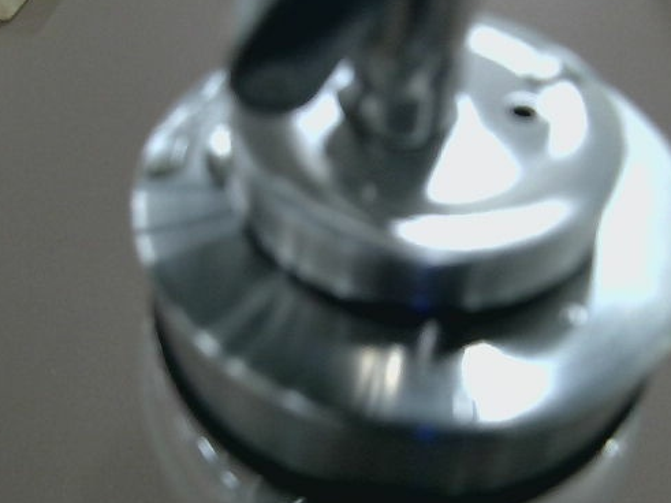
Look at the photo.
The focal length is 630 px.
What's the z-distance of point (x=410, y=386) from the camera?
5.5 in.
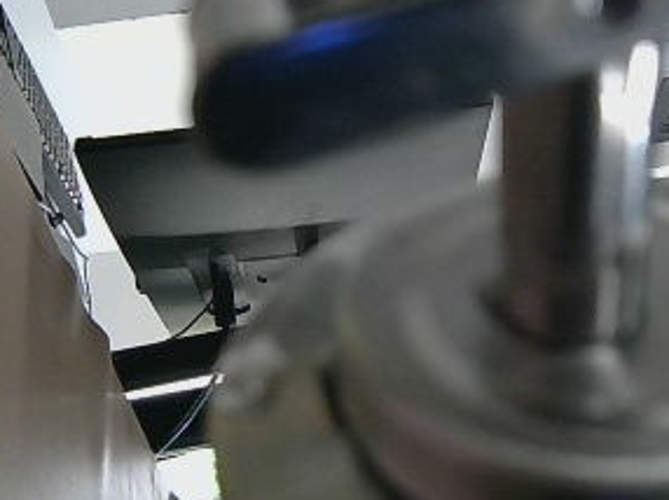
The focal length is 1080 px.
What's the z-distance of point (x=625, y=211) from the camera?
5.1 in.
